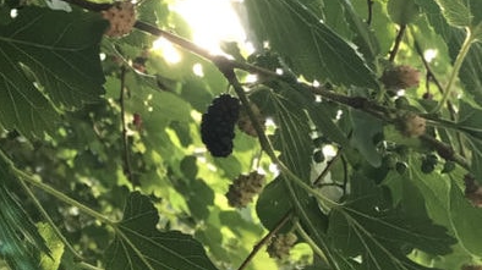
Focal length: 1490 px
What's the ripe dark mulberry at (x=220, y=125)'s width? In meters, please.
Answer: 0.012 m
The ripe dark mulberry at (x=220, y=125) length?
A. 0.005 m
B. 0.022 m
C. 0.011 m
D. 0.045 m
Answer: B
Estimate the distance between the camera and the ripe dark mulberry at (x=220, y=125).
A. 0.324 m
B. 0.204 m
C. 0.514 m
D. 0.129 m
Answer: C
